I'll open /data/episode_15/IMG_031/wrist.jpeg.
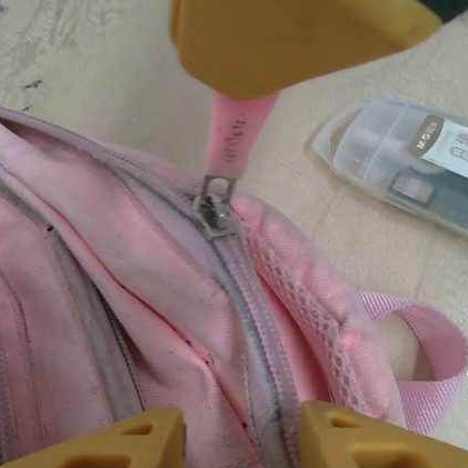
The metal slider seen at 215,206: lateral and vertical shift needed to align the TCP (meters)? 0.006 to the left and 0.035 up
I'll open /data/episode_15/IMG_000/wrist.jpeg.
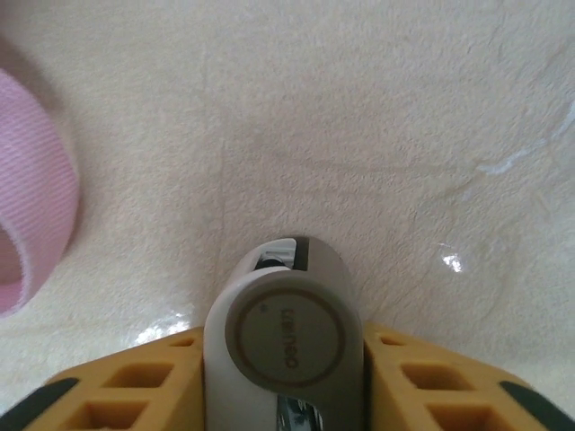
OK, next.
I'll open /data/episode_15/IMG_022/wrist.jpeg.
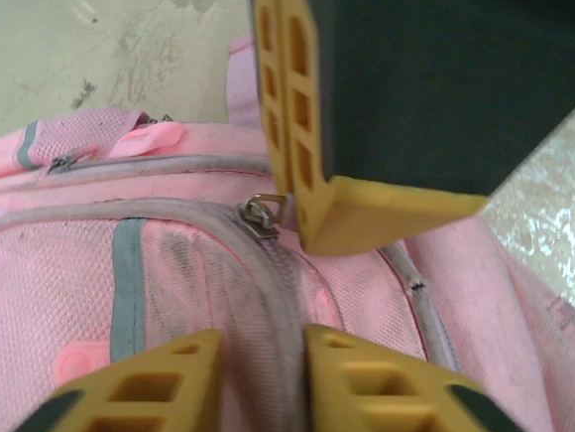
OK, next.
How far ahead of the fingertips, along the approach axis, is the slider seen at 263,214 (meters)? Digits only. 0.016
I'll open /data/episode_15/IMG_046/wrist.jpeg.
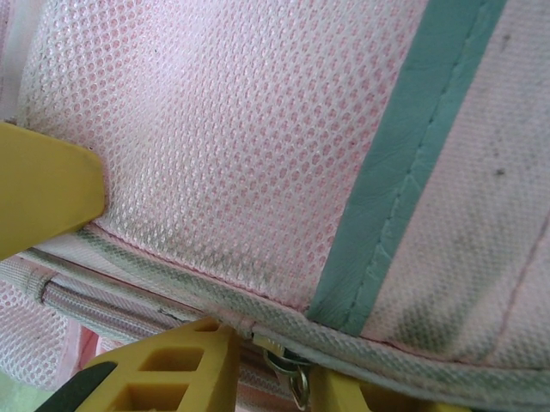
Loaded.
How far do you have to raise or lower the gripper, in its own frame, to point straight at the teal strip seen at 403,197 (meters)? 0.046 up
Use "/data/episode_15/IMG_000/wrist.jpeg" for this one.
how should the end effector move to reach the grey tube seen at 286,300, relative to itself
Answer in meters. 0.000 to the left, 0.027 up and 0.016 back
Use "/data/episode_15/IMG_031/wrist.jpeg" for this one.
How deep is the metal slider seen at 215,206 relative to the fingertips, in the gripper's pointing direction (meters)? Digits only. 0.043
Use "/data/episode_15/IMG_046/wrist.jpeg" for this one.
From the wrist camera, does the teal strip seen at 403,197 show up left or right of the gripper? right
